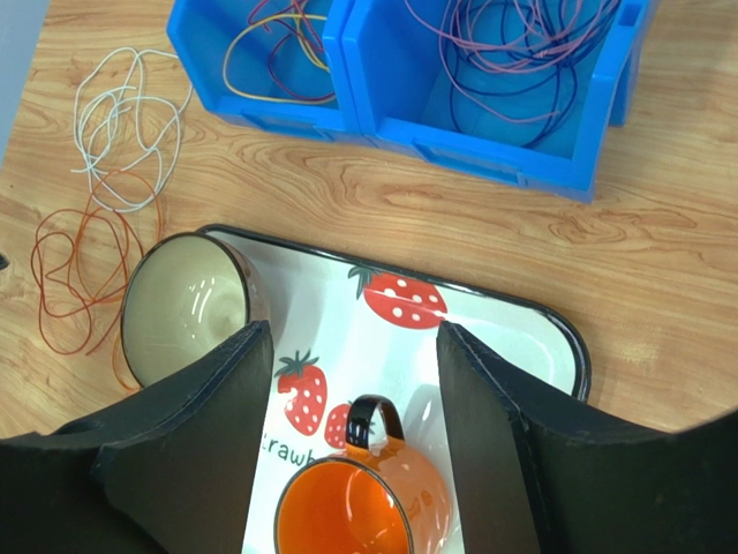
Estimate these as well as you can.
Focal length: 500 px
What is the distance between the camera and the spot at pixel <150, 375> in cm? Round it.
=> about 38cm
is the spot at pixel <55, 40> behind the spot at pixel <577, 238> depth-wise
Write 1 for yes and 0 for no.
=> 1
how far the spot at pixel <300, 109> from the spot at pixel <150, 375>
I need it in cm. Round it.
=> about 24cm
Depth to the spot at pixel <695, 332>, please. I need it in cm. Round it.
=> about 29cm
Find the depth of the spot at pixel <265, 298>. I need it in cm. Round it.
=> about 38cm
